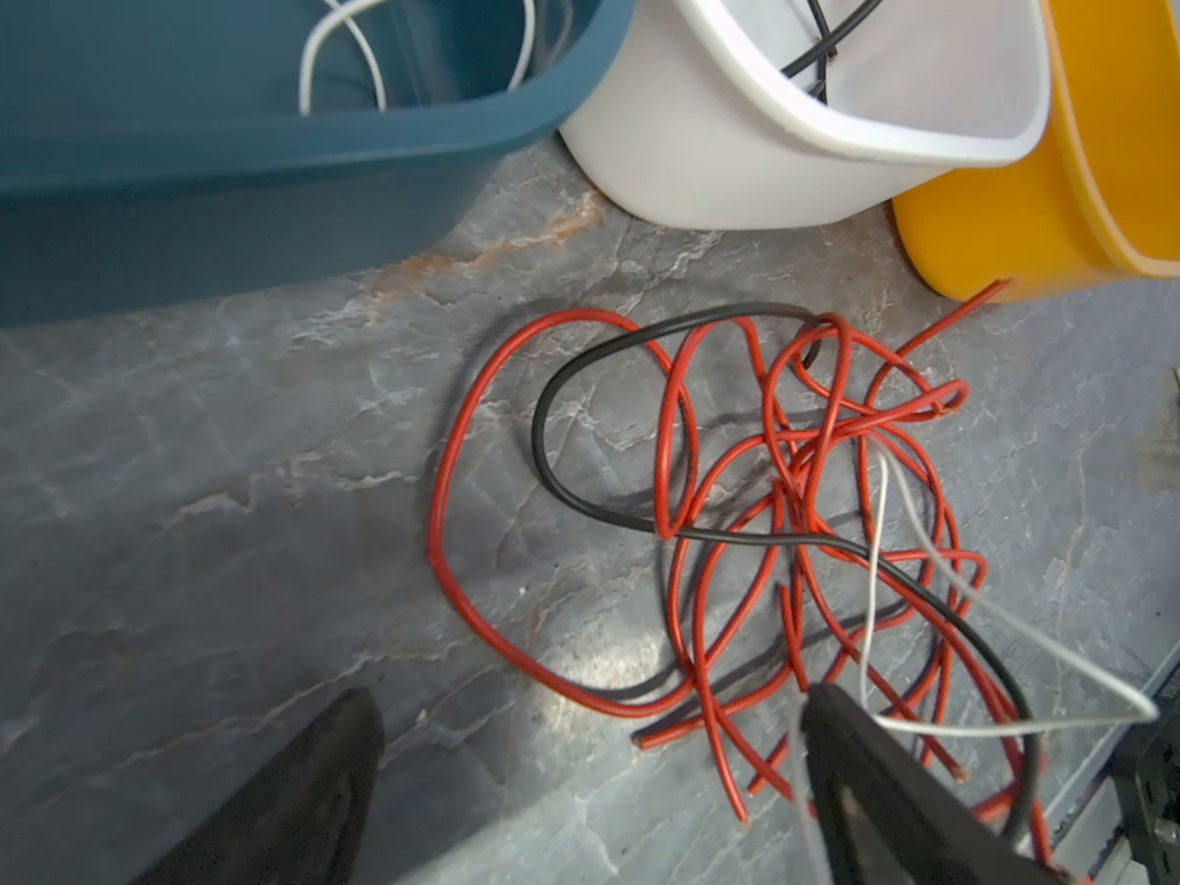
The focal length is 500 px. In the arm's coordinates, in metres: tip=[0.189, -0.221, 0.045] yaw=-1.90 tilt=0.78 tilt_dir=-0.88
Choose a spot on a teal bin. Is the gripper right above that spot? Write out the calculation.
Teal bin: pixel (97, 167)
Spot straight below the gripper: (512, 677)
Offset right in the picture ≈ -0.068 m
Offset up in the picture ≈ 0.065 m
Picture right, in the arm's axes = (cos(yaw), sin(yaw)) = (cos(-1.90), sin(-1.90)) = (-0.323, -0.946)
Picture up, in the arm's axes = (-sin(yaw), cos(yaw)) = (0.946, -0.323)
Move = offset right · picture right + offset up · picture up = -0.068 · (-0.323, -0.946) + 0.065 · (0.946, -0.323) = (0.083, 0.043) m
Goal = tip + move = (0.189, -0.221) + (0.083, 0.043) = (0.272, -0.178) m
Distance to move = √(0.083² + 0.043²) = 0.093 m
Lined up (within 0.02 m)? 0.093 ≥ 0.02, so no
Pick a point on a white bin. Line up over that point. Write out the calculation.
White bin: pixel (707, 142)
Spot straight below the gripper: (512, 677)
Offset right in the picture ≈ 0.024 m
Offset up in the picture ≈ 0.114 m
Picture right, in the arm's axes = (cos(yaw), sin(yaw)) = (cos(-1.90), sin(-1.90)) = (-0.323, -0.946)
Picture up, in the arm's axes = (-sin(yaw), cos(yaw)) = (0.946, -0.323)
Move = offset right · picture right + offset up · picture up = 0.024 · (-0.323, -0.946) + 0.114 · (0.946, -0.323) = (0.100, -0.060) m
Goal = tip + move = (0.189, -0.221) + (0.100, -0.060) = (0.289, -0.281) m
Distance to move = √(0.100² + (-0.060)²) = 0.117 m
Lined up to begin with (within 0.02 m)? 0.117 ≥ 0.02, so no
